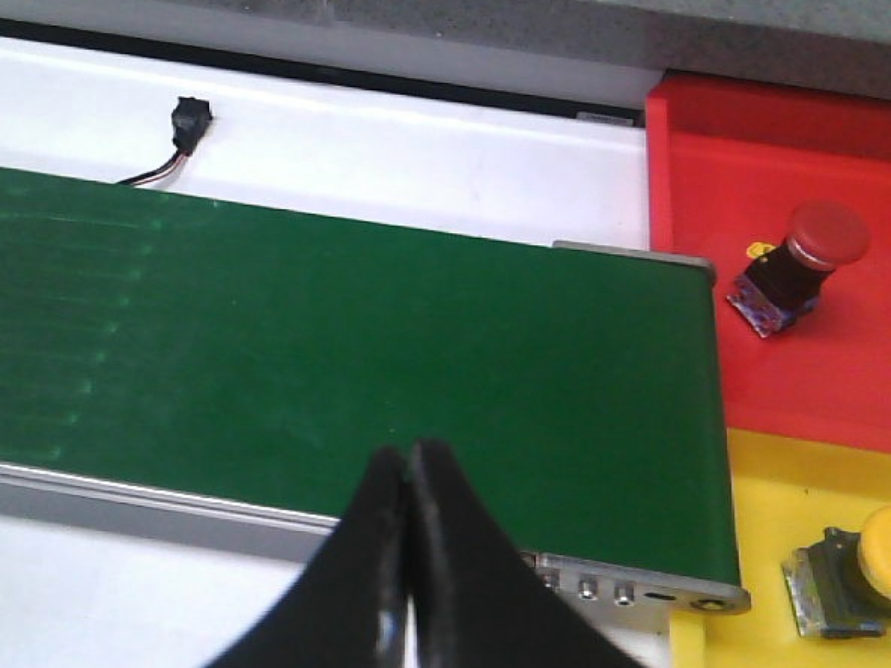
Prompt: If the photo were a map with north at the top, would the green conveyor belt at pixel (136, 336) be south of the yellow button at pixel (869, 561)?
Response: No

Prompt: Of the two ends of the x-interval covering the yellow button at pixel (869, 561) and the green conveyor belt at pixel (136, 336), which, right or left, is set by the green conveyor belt at pixel (136, 336)?
Response: Left

Prompt: Suppose a toy car drives from the red cap at pixel (828, 230) straight to the photo's left side. Does it have to cross the middle of the photo?
Response: Yes

Prompt: If this shot were displayed mirrored, like a selfie preview, is the yellow button at pixel (869, 561) on the right or left of the green conveyor belt at pixel (136, 336)?
Response: Left

